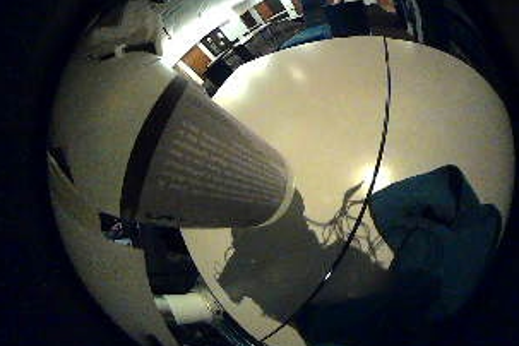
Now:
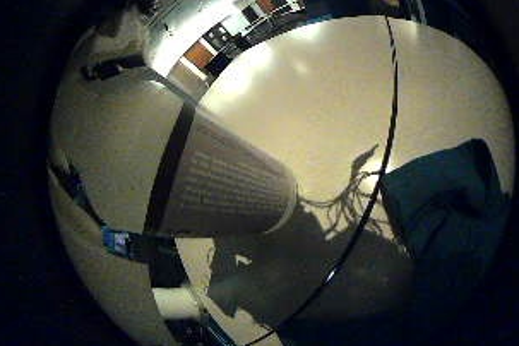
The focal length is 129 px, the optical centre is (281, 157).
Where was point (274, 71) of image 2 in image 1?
[277, 95]
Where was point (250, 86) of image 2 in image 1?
[254, 108]
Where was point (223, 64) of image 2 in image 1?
[221, 71]
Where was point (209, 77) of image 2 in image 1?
[207, 84]
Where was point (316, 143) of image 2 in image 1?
[315, 174]
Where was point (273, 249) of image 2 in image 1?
[282, 257]
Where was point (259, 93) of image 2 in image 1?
[263, 117]
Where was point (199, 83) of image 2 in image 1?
[196, 88]
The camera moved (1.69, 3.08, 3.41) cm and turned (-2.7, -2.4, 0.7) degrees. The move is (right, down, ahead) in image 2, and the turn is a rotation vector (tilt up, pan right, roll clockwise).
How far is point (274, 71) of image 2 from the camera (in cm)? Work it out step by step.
In image 1: (277, 95)
Lens distortion: too large to triangulate
Depth by eye ≈ 27.5 cm
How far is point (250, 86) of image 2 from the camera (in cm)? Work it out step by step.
In image 1: (254, 108)
Lens distortion: too large to triangulate
Depth by eye ≈ 30.3 cm
